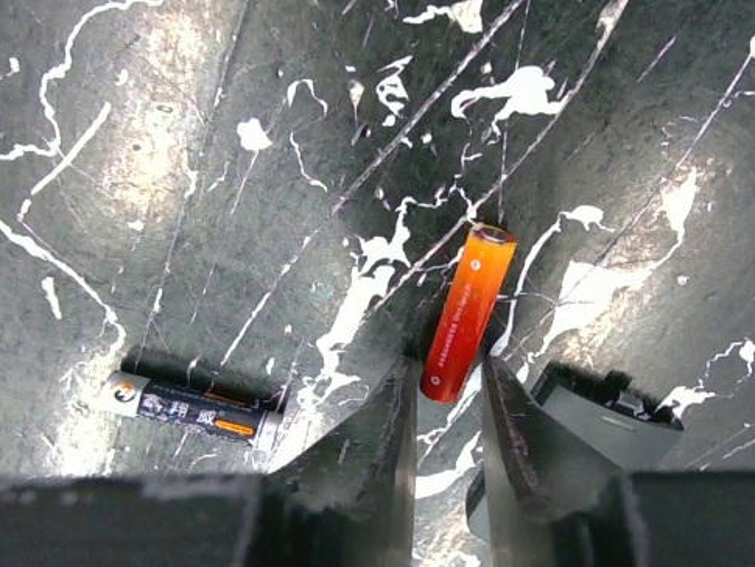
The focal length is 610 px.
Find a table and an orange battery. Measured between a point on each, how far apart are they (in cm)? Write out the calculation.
Table: at (707, 100), depth ≈ 12.2 cm
Orange battery: at (466, 304), depth ≈ 13.3 cm
Gap in the image plane ≈ 6.3 cm
Depth gap = 13.3 - 12.2 = 1.1 cm
Straight-line distance = sqrt(gap in the image plane^2 + depth gap^2) = sqrt(6.3^2 + 1.1^2) = 6.4 cm
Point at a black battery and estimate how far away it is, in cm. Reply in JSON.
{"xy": [195, 412], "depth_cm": 14.7}
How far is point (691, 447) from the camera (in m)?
0.17
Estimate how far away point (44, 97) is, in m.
0.12
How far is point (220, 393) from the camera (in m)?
0.15
